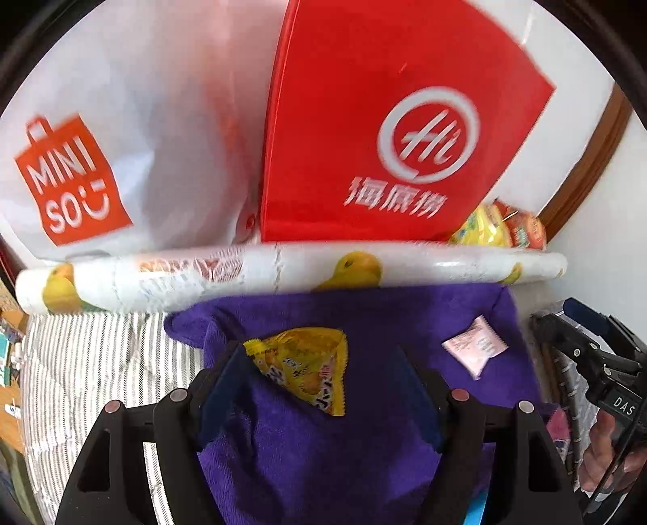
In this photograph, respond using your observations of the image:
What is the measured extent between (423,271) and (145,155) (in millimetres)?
223

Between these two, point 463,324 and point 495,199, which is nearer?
point 463,324

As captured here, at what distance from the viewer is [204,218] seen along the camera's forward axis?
17.2cm

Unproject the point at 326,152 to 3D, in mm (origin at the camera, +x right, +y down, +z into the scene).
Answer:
(5, -87, 152)

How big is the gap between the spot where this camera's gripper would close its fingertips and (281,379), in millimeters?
48

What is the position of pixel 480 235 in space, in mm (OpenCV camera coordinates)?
(231, -65, 299)

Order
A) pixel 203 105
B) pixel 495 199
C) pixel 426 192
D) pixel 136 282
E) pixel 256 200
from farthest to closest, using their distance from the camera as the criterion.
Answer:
pixel 495 199 → pixel 256 200 → pixel 426 192 → pixel 136 282 → pixel 203 105

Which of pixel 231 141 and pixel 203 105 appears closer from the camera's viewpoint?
pixel 203 105

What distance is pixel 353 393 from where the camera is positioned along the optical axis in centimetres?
18.7

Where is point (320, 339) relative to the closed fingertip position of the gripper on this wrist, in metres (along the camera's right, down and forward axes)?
(0.001, 0.005, 0.034)

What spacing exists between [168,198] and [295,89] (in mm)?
103

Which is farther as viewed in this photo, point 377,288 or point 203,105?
point 377,288

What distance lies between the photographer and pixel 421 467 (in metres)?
0.16

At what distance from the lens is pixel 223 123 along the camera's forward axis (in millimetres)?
138

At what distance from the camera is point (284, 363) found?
14.4 cm

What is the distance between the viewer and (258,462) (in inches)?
5.39

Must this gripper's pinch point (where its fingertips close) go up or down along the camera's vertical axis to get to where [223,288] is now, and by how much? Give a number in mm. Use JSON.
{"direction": "up", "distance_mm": 29}

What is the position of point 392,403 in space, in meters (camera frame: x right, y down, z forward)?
(0.063, 0.105, 0.188)

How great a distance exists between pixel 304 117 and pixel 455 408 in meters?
0.16

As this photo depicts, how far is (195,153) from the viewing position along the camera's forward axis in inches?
5.00

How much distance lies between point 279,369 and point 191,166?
142mm

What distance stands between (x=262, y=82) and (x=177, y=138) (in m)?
0.13

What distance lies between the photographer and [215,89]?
0.11 meters

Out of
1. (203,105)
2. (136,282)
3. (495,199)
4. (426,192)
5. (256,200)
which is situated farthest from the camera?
(495,199)

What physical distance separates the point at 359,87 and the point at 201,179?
0.12m

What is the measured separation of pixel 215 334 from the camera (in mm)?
154

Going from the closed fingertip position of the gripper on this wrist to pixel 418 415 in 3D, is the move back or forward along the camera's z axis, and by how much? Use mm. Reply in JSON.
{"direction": "back", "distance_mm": 54}
